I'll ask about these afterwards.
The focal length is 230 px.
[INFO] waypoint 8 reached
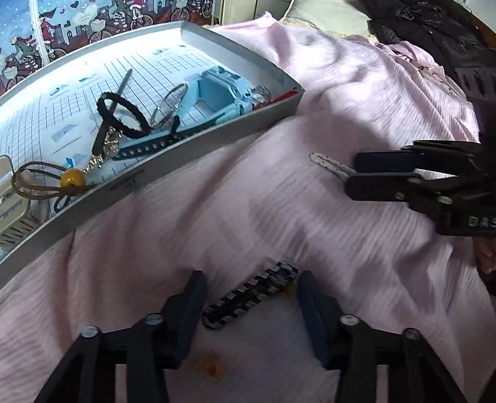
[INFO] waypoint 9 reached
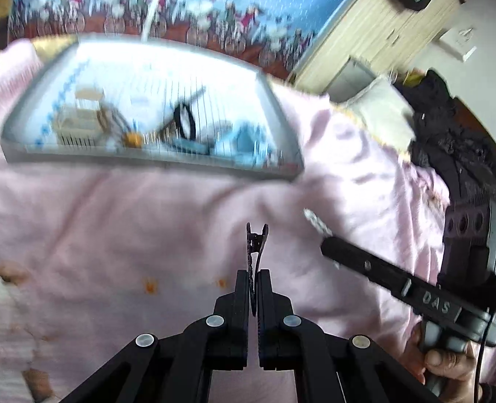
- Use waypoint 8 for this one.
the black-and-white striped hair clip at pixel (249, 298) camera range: 0.107m
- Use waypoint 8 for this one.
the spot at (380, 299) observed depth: 0.102m
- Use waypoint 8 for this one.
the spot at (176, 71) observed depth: 0.215m
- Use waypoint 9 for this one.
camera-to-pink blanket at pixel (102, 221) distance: 0.157m
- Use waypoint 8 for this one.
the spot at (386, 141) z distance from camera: 0.202m
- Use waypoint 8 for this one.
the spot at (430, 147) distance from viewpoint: 0.147m
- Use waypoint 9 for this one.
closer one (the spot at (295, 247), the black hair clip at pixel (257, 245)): the black hair clip at pixel (257, 245)
